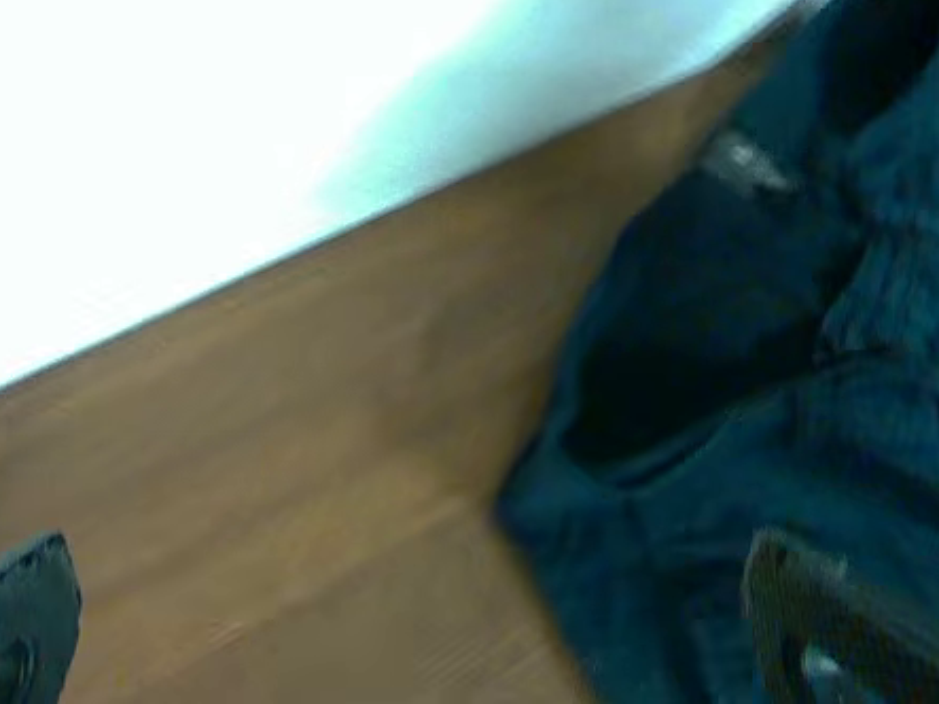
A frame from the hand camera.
Q1. Along the approach vector, what's the offset from the TCP to the navy cloth at (825, 376)? Roughly is fine.
A1. That'd be 20 centimeters.

Q2. How much left-right adjustment before the fingers are lined up with the navy cloth at (825, 376)? Roughly is fine.
A2. Should be 19 centimeters right.

